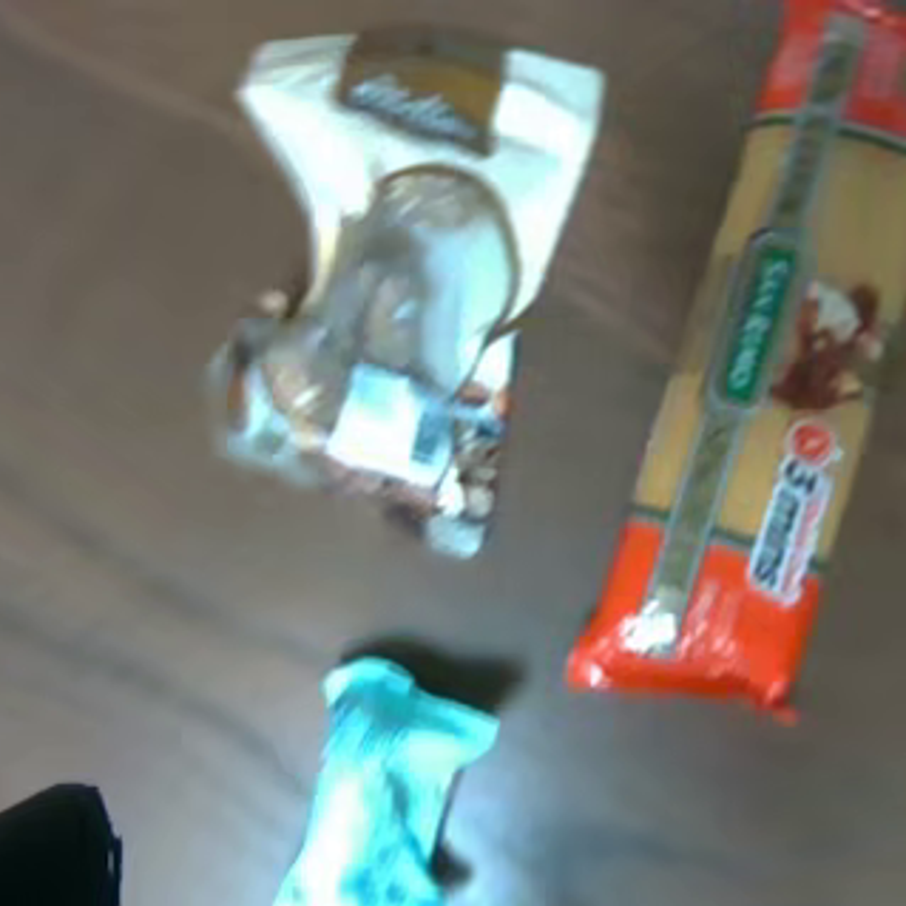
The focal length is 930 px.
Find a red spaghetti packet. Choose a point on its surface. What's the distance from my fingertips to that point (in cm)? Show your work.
Where the fingertips would meet: pixel (542, 839), depth ≈ 9.5 cm
Red spaghetti packet: pixel (705, 612), depth ≈ 37.5 cm
Ahead = object depth - fingertip depth = 37.5 - 9.5 = 28.0 cm
Right of the fingertips ≈ 6.3 cm
Down from the fingertips ≈ 0.6 cm
Straight-line distance = √(ahead² + right² + down²) = √(28.0² + 6.3² + 0.6²) = 28.7 cm
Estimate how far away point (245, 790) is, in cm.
40.9
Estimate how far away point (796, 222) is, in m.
0.387
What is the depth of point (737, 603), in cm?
37.5
